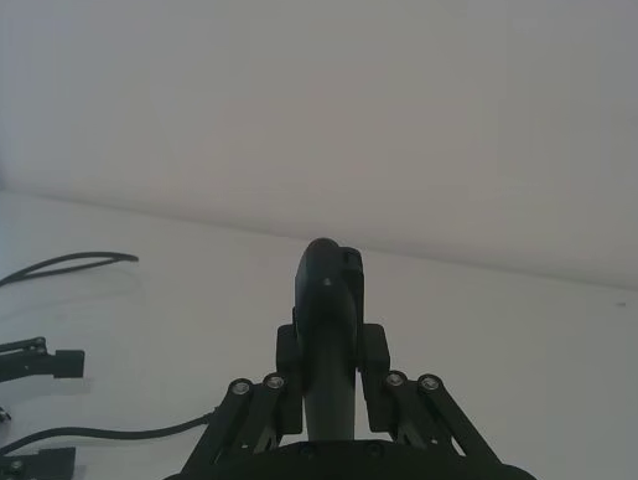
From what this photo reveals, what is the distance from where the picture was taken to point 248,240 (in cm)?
60.7

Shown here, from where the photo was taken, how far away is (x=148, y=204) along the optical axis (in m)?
0.718

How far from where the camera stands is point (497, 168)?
0.541 m

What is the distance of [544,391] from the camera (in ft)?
1.233

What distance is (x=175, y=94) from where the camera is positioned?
62.6cm

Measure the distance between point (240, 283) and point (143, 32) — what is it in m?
0.350

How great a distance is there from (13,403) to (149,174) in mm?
411

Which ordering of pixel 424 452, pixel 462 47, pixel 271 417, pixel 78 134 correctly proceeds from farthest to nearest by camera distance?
pixel 78 134, pixel 462 47, pixel 271 417, pixel 424 452

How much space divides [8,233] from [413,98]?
0.520m

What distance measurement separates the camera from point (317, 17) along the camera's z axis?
0.534 m

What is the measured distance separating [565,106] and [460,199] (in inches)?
5.68

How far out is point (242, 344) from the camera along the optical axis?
41.0cm

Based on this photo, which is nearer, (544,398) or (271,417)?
(271,417)

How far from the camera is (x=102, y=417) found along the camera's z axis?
13.16 inches

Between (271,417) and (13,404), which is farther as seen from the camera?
(13,404)

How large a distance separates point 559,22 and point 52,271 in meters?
0.576

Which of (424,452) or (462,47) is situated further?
(462,47)

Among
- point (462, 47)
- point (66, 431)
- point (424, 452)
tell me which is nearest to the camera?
point (424, 452)

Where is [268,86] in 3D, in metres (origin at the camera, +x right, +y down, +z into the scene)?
(-0.061, -0.185, 0.583)

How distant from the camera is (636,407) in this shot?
366mm

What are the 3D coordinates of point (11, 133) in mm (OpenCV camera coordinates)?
(-479, -166, 744)

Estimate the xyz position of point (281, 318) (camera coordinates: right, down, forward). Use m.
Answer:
(-0.034, 0.072, 0.448)

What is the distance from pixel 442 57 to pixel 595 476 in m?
0.400
